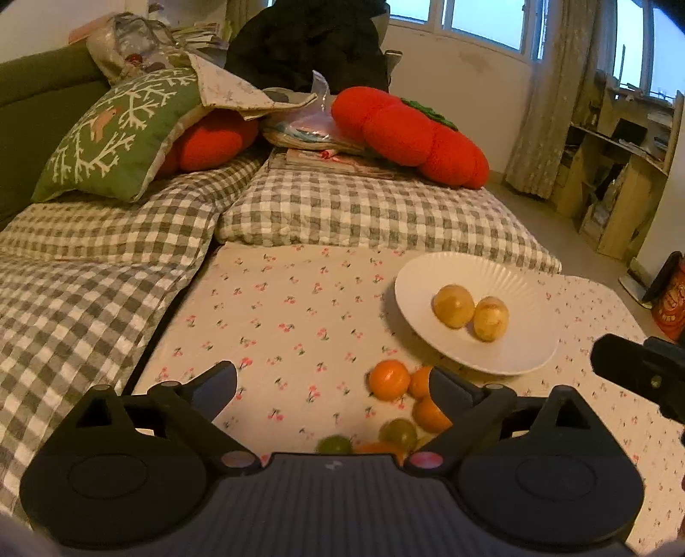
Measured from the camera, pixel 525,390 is 29 cm away.
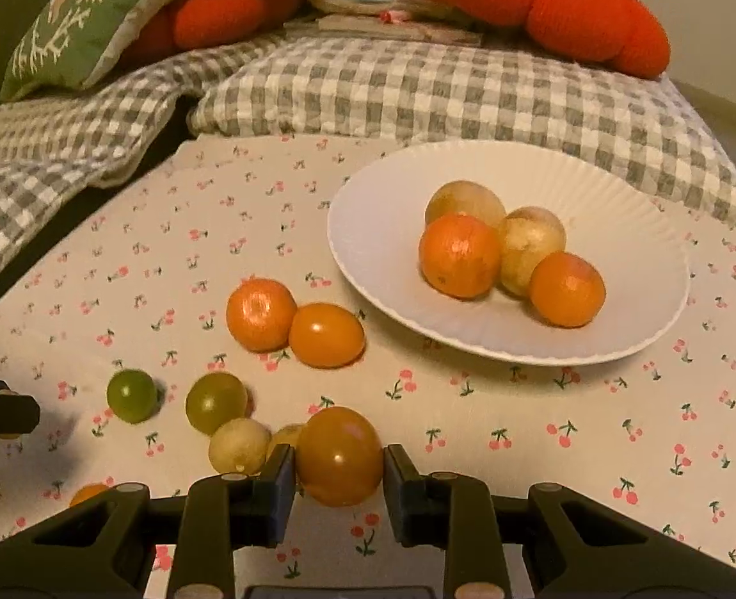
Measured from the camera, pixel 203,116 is 45 cm away.
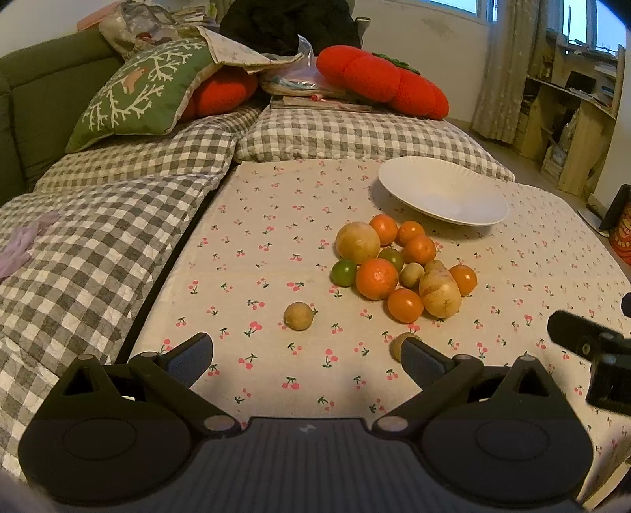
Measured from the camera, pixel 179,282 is 30 cm away.
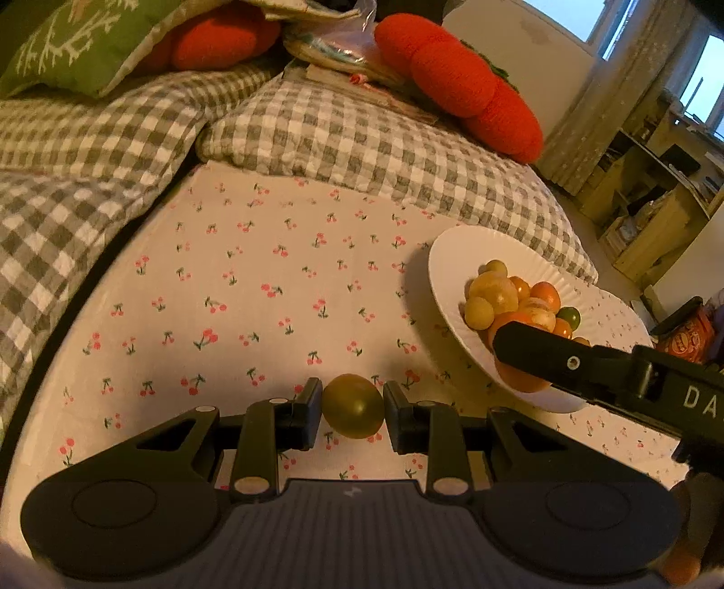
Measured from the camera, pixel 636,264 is 143 cm away.
